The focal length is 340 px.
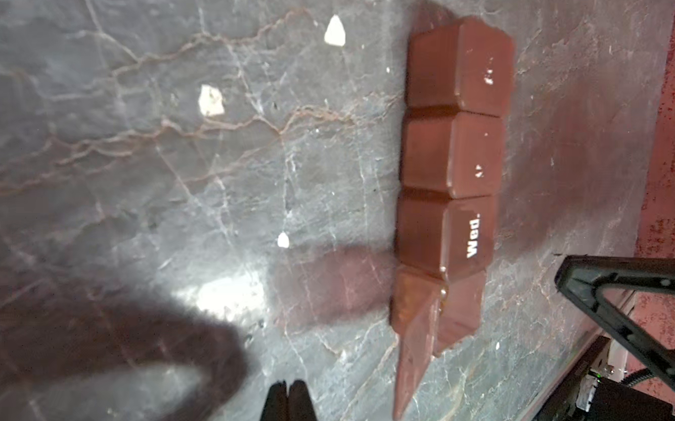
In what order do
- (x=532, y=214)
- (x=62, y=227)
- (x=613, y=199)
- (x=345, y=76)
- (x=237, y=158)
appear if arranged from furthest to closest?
(x=613, y=199), (x=532, y=214), (x=345, y=76), (x=237, y=158), (x=62, y=227)

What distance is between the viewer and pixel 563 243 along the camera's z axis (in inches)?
12.26

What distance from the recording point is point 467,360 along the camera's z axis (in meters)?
0.213

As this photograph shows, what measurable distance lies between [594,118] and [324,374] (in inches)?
12.71

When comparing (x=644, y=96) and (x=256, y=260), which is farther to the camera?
(x=644, y=96)

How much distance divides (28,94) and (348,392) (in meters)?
0.135

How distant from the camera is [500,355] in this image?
0.814ft

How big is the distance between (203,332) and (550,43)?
0.838ft

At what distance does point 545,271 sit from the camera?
0.951 feet

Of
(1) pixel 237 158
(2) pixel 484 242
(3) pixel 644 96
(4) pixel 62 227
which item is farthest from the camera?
(3) pixel 644 96

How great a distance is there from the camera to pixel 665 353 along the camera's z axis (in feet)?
0.555

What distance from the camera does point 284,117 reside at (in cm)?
9.9

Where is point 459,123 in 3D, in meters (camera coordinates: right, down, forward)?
(0.040, -0.028, 0.123)

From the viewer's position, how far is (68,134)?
0.062 meters

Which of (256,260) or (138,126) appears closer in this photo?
(138,126)

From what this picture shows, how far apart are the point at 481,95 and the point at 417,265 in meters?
0.062

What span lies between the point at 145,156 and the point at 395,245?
0.102 metres

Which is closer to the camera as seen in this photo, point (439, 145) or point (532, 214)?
point (439, 145)

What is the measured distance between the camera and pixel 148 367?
0.261 feet

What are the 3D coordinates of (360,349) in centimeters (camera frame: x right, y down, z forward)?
(0.8, 5.2, 14.0)

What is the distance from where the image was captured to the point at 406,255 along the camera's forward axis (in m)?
0.141

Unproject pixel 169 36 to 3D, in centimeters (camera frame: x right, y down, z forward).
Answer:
(-3.9, -3.8, 7.3)
